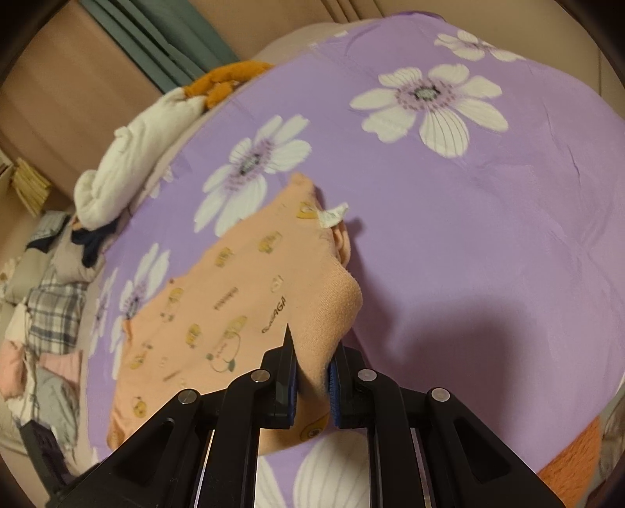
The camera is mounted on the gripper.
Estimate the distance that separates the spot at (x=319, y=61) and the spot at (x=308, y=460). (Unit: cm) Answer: roughly 63.6 centimetres
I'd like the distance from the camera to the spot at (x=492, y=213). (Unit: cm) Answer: roughly 13.9 centimetres
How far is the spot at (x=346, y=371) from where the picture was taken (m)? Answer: roughly 0.081 metres
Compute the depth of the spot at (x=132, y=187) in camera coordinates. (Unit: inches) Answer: roughly 20.8 inches
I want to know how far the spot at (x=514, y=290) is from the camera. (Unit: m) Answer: roughly 0.112 metres
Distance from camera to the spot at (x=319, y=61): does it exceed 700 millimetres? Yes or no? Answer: no
